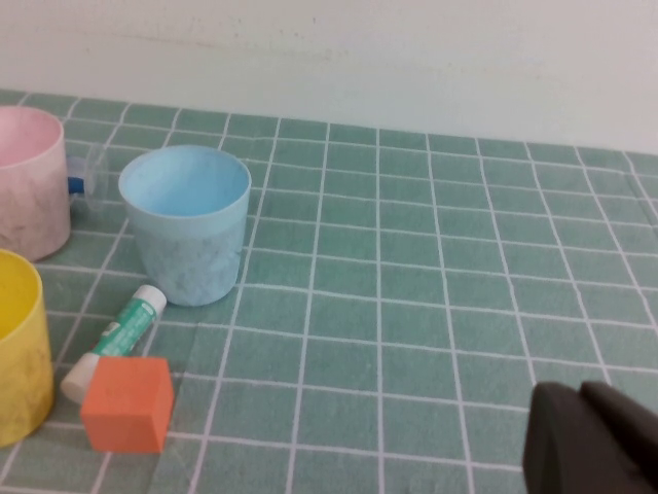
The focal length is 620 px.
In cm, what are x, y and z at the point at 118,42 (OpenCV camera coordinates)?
(-19.3, -20.2, 59.6)

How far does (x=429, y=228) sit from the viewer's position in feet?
1.684

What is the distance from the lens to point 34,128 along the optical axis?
43.6 cm

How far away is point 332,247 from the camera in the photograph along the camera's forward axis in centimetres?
48.3

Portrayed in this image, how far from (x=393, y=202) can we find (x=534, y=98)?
194 millimetres

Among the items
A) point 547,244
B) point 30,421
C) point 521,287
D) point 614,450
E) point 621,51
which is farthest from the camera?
point 621,51

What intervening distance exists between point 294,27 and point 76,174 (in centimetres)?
23.6

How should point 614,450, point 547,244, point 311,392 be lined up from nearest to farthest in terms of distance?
point 614,450 < point 311,392 < point 547,244

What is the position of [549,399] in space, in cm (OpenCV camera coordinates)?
(3.8, 2.4, 10.5)

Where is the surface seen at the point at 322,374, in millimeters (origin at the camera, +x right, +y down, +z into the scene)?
(0, 74, 387)

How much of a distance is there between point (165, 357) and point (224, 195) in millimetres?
114

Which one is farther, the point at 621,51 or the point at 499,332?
the point at 621,51

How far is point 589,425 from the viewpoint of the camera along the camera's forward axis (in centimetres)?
9.5

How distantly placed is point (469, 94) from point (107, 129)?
348mm

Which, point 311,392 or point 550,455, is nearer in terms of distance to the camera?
point 550,455

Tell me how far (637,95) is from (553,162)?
0.100 metres

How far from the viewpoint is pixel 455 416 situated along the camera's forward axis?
373mm

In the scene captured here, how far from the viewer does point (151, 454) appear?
13.21 inches

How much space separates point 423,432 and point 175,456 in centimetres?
14.0

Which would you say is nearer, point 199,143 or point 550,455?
point 550,455

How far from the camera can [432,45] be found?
58.0 centimetres

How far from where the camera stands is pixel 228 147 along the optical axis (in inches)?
22.92

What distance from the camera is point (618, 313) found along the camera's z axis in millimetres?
455
